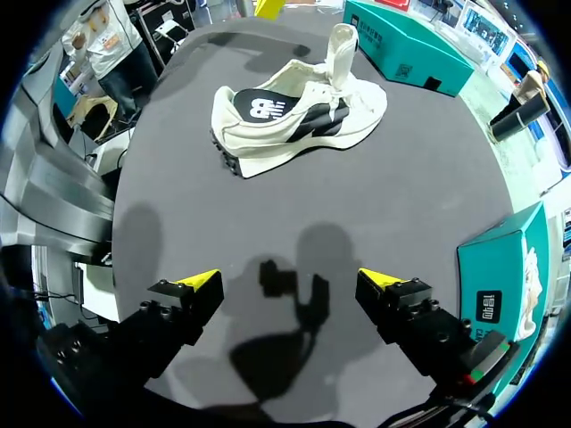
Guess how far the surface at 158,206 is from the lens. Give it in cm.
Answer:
25.4 cm
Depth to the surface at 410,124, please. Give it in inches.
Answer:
11.7 in
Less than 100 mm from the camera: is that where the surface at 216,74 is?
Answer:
nope
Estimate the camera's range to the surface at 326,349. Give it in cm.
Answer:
19.2 cm
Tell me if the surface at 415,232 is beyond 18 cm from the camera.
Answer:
yep
